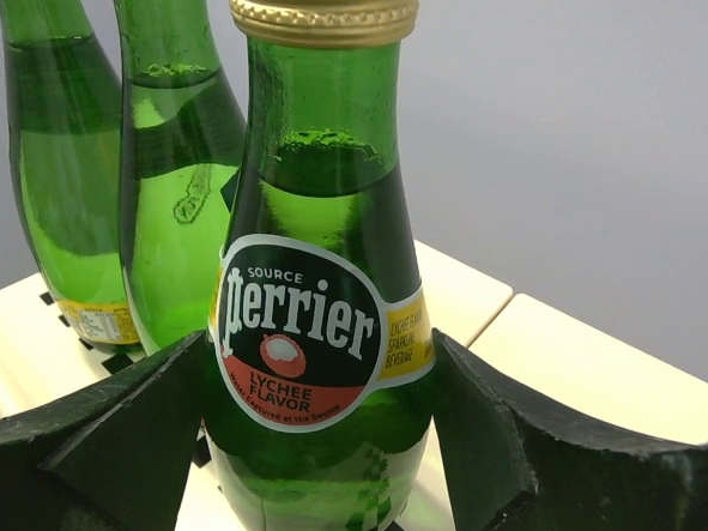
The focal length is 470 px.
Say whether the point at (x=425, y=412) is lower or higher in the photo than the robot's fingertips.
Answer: lower
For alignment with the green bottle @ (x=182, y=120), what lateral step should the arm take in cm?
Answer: left: 4.0
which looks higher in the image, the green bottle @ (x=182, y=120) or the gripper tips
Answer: the green bottle @ (x=182, y=120)
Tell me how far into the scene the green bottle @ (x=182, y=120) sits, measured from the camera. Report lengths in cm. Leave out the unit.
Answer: 14.0
